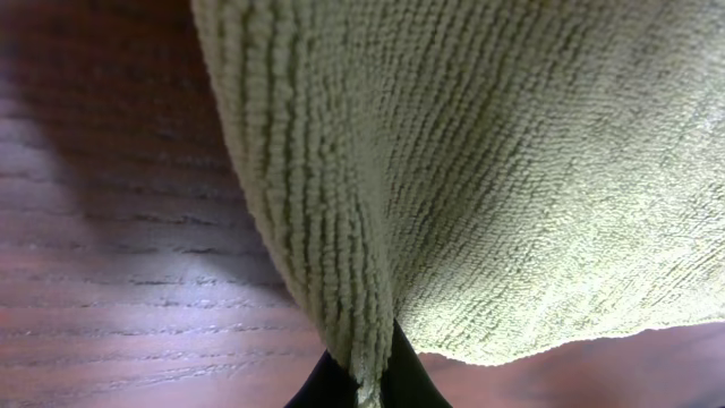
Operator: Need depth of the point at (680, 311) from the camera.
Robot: It's roughly 151 mm from the lens.
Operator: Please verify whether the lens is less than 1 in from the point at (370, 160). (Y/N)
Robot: N
